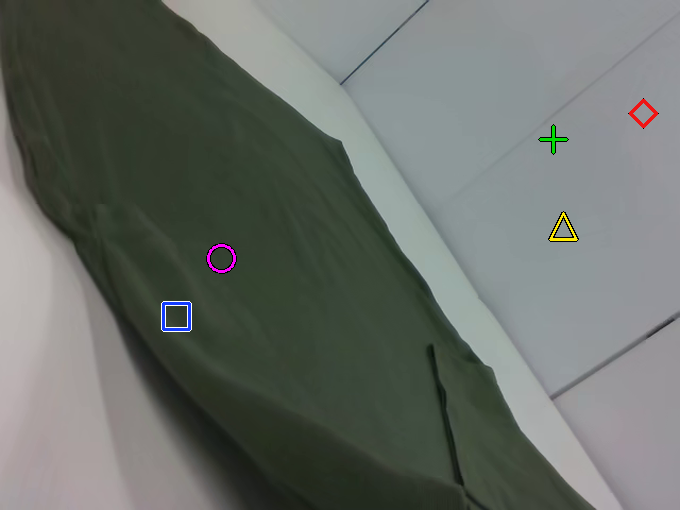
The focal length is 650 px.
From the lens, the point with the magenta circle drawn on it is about 40.0 cm away.
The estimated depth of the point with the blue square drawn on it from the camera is 31.5 cm.
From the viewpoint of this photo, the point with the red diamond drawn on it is 100.9 cm away.
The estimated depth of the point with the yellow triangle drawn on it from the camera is 103.1 cm.
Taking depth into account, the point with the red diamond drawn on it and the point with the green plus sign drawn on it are 13.8 cm apart.
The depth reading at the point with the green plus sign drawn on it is 108.4 cm.
